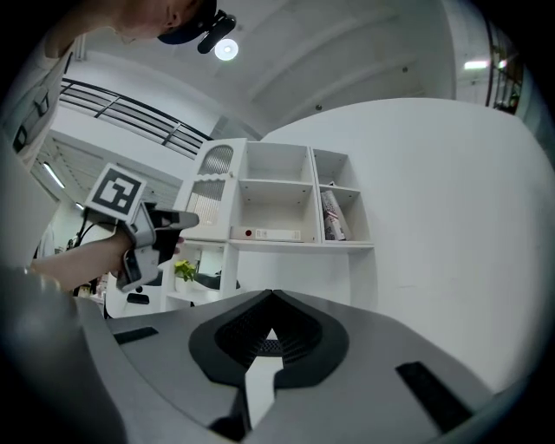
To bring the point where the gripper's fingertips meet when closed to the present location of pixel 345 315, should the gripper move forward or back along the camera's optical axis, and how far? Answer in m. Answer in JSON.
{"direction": "back", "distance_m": 0.043}

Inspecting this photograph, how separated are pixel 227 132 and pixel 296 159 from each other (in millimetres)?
3673

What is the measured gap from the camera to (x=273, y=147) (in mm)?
775

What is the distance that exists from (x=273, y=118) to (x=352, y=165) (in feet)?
14.22

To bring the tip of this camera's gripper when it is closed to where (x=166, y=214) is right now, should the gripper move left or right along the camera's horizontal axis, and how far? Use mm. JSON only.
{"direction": "left", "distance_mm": 161}

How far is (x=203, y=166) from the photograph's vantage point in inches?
26.08

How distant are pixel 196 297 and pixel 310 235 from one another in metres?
0.61

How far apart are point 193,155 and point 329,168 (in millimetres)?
2479

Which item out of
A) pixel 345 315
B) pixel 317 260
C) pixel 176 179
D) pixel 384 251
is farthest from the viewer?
pixel 176 179

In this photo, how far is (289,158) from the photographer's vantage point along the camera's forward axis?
2.781 feet

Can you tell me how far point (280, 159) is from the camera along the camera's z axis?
2.839 feet

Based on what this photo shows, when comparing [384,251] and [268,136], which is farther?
[268,136]

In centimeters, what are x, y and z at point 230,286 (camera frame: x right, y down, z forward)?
(-20.6, 27.5, 55.9)

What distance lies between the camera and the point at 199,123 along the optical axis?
2275mm

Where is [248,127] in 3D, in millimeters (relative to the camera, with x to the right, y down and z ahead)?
(-750, -2829, 3152)

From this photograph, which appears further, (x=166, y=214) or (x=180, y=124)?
(x=180, y=124)

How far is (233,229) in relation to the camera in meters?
0.55

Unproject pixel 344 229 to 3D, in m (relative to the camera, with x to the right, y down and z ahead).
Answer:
(0.330, 0.012, 0.578)

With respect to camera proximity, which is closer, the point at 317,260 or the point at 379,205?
the point at 379,205

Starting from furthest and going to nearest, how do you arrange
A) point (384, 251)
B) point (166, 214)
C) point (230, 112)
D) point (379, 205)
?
1. point (230, 112)
2. point (379, 205)
3. point (384, 251)
4. point (166, 214)

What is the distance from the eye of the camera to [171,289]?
1.533 ft

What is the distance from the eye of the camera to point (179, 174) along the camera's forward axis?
163.7cm

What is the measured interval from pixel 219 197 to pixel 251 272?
1.01m

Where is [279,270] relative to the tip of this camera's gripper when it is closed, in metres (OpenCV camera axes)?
(0.050, 0.343, 1.061)

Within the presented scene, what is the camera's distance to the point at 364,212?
622mm

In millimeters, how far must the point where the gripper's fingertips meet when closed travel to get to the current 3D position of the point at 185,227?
182

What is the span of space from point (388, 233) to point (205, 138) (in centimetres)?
321.8
